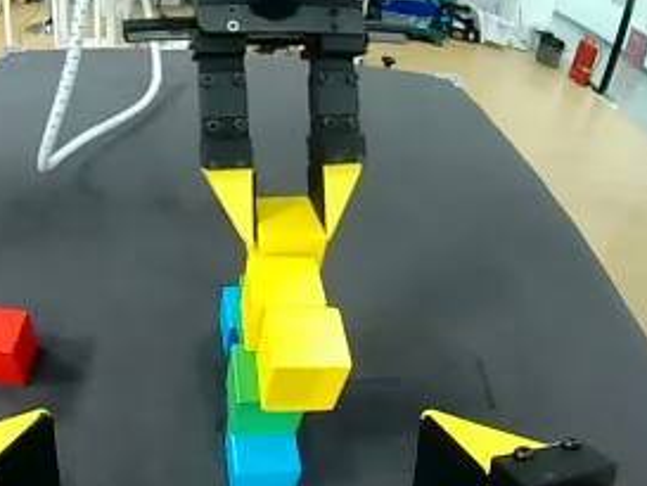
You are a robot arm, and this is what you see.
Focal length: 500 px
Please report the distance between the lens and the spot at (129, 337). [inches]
10.7
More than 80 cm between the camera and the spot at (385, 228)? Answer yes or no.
no
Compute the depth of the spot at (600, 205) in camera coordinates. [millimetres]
2241
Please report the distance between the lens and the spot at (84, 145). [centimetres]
41.7
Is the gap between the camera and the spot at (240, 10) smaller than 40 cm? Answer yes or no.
yes
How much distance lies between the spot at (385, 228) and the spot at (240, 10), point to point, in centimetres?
23.6
